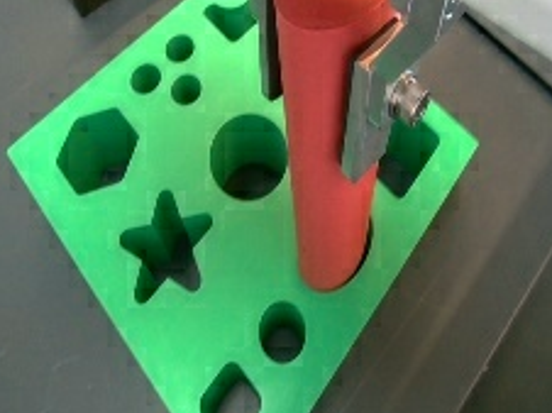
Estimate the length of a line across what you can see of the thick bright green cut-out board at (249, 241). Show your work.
Actual size ≈ 23.4 cm
Edge pixels: (61, 104), (363, 324)
Apparent size = √((363 − 61)² + (324 − 104)²) = 374 px
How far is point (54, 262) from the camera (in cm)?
27.9
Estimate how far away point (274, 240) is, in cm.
23.6
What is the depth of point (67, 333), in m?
0.26
